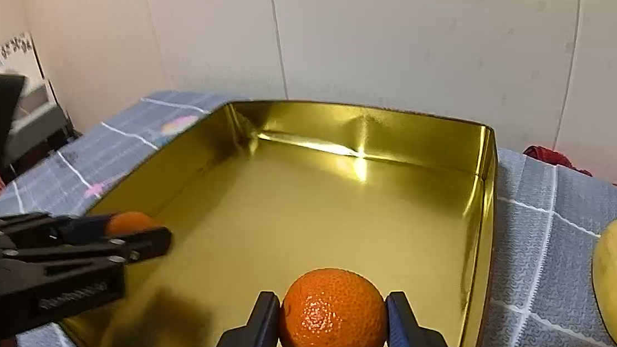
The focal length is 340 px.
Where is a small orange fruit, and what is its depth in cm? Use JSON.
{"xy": [333, 313], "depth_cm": 10.3}
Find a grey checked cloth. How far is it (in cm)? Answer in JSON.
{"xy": [542, 326], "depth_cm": 17.0}
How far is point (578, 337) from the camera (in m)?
0.158
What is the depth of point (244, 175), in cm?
32.1
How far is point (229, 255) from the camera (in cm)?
24.3
